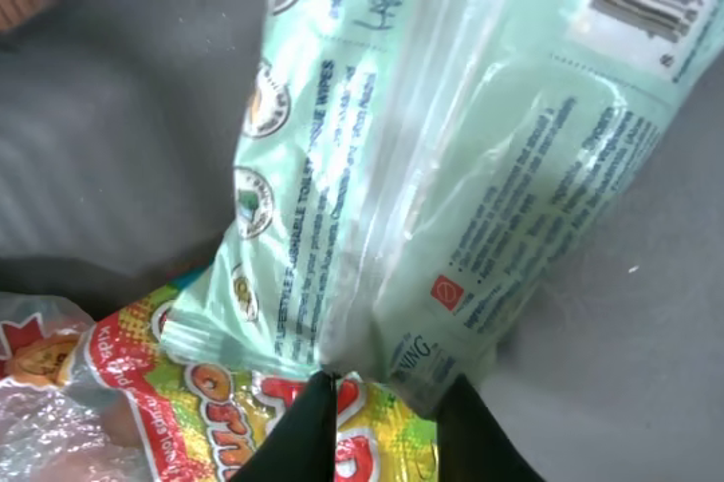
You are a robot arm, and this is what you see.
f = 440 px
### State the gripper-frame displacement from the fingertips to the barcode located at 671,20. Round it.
Right 2 in / up 3 in / back 0 in

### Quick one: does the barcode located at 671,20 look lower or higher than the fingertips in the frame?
Higher

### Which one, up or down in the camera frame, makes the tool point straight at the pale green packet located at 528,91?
Up

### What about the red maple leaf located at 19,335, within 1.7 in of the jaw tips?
No

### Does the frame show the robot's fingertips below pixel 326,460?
No

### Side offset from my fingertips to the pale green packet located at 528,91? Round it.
Right 1 in

